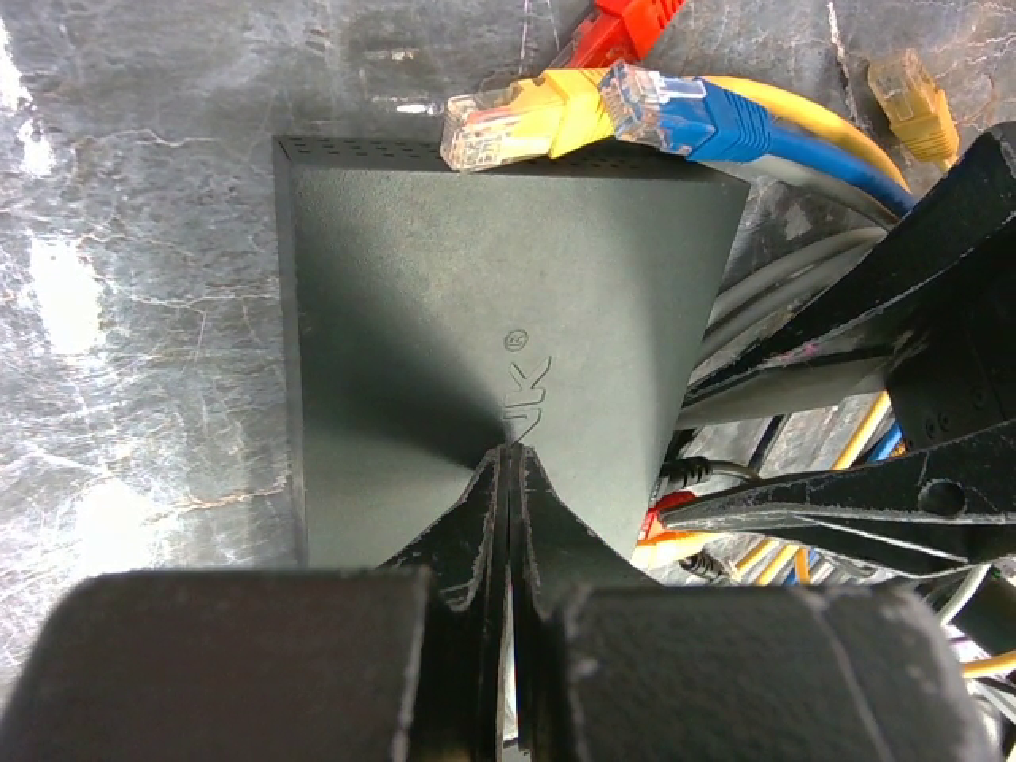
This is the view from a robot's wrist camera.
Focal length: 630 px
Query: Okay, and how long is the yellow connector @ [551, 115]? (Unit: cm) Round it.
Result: roughly 3 cm
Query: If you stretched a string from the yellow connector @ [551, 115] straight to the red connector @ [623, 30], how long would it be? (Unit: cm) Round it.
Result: roughly 3 cm
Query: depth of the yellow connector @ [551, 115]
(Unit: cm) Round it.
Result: roughly 11 cm
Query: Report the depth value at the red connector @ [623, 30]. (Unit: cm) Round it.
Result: roughly 13 cm
